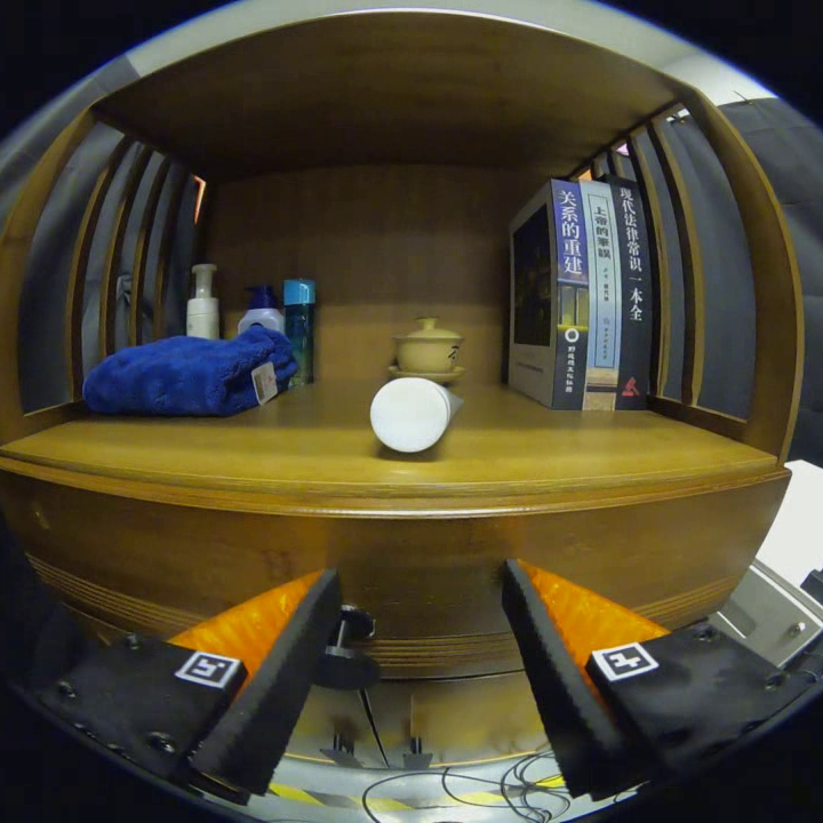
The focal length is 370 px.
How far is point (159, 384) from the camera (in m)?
0.241
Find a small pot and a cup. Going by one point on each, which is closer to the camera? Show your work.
Small pot: pixel (431, 344), depth ≈ 40.5 cm
Cup: pixel (415, 407), depth ≈ 17.3 cm
Depths: 17.3 < 40.5
Closer to the camera: cup
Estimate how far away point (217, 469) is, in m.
0.157
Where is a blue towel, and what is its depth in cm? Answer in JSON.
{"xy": [176, 375], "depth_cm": 24.2}
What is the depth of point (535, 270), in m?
0.345
